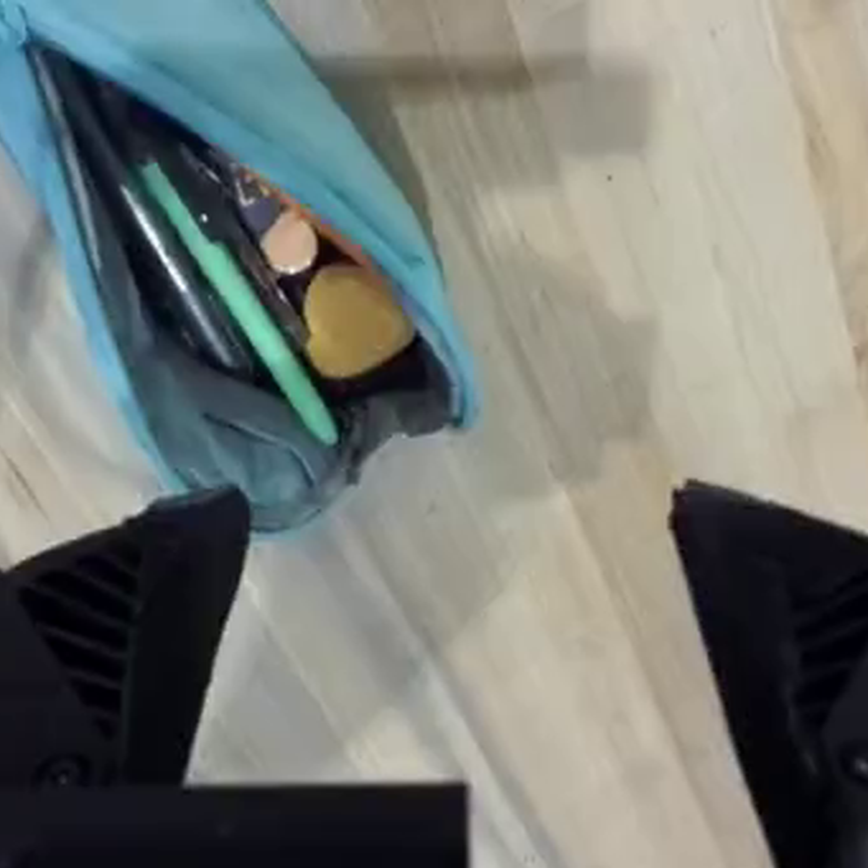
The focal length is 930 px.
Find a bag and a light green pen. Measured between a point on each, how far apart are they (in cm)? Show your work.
Bag: at (202, 59), depth ≈ 24.9 cm
Light green pen: at (215, 258), depth ≈ 30.2 cm
Difference across the image ≈ 4.4 cm
Depth difference = 30.2 - 24.9 = 5.3 cm
Total distance = √(difference across the image² + depth difference²) = √(4.4² + 5.3²) = 6.9 cm
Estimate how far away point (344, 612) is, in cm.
41.6
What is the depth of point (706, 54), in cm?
34.3
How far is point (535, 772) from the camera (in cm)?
47.0
